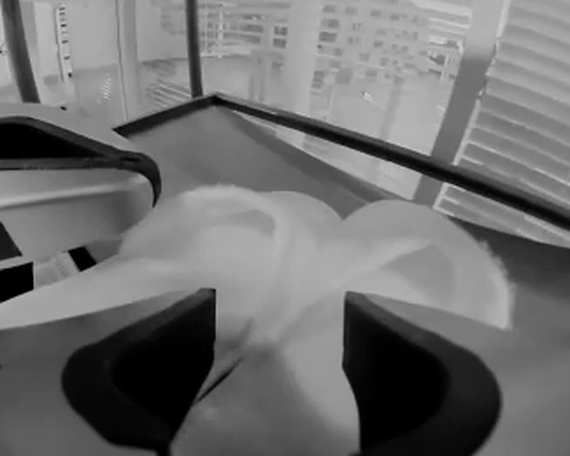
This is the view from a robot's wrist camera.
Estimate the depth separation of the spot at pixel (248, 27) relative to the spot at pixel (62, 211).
33.2 cm
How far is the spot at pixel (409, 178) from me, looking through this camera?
35.9 cm
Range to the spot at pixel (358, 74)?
33.5 cm
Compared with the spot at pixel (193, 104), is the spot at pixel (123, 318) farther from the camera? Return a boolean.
false
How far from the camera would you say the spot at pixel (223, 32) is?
44.7 cm
